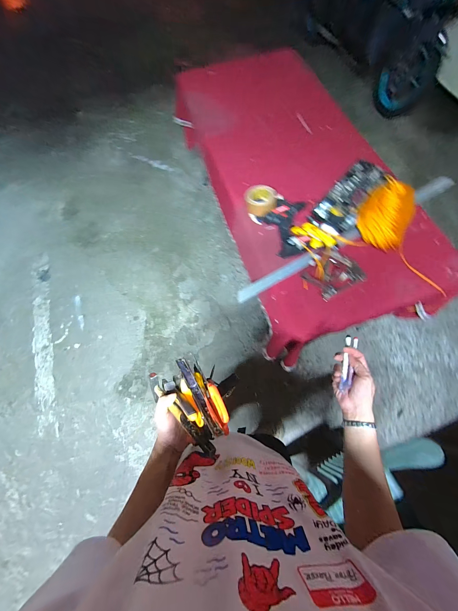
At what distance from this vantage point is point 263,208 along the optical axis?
909 mm

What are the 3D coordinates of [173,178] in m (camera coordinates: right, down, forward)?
(-0.473, -1.081, 2.008)

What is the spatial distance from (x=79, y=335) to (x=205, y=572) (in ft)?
5.251

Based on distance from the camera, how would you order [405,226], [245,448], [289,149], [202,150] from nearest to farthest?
1. [245,448]
2. [405,226]
3. [289,149]
4. [202,150]

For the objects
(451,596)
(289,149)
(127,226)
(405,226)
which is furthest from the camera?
(127,226)

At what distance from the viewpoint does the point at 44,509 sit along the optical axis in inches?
48.42

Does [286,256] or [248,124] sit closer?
[286,256]

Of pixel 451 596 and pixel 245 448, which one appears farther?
pixel 245 448

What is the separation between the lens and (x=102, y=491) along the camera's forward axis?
124.2 centimetres

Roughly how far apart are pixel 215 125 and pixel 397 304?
1275mm

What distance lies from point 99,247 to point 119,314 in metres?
0.596

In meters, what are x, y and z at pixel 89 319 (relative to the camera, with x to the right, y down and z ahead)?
(-0.927, 0.090, 1.560)

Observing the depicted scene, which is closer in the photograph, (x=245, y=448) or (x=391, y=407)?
(x=245, y=448)

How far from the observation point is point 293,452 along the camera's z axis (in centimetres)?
129.7

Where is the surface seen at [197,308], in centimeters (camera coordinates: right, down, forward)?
(-21.1, 2.0, 156.7)

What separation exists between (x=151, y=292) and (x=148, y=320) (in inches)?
7.75

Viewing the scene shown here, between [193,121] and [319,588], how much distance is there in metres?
1.817

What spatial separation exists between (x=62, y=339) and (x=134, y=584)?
164.3 cm

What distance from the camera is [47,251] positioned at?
1768 mm

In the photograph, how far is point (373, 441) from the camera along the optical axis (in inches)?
17.00

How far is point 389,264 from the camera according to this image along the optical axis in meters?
0.840

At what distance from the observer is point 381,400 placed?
1371mm

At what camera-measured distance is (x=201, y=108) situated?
129.8 centimetres
